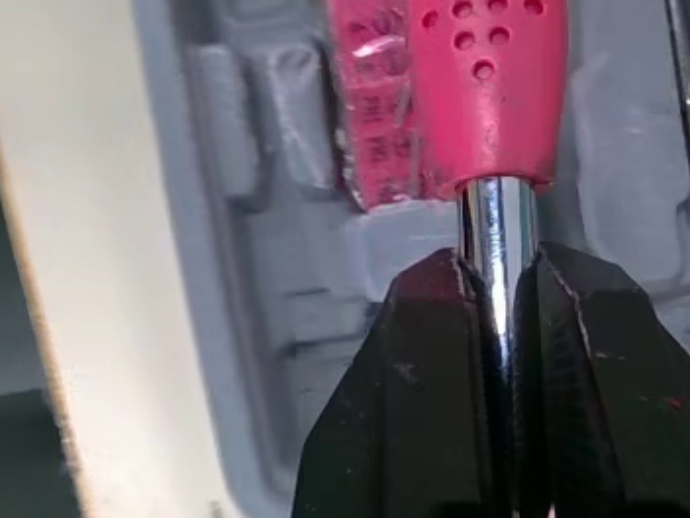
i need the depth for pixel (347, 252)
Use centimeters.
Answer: 14.8 cm
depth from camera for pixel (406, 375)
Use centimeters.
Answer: 6.8 cm
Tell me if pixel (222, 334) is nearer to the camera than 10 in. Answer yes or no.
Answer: yes
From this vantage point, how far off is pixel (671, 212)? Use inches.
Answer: 5.3 in
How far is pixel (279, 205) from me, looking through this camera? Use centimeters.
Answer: 15.2 cm
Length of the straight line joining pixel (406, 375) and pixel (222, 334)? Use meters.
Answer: 0.090 m
